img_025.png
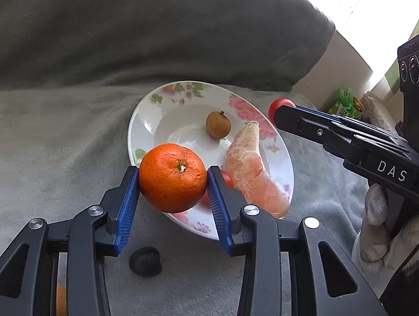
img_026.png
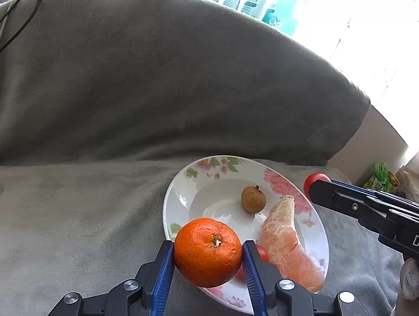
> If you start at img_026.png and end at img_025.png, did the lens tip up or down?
down
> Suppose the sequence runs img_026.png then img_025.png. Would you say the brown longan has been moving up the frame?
yes
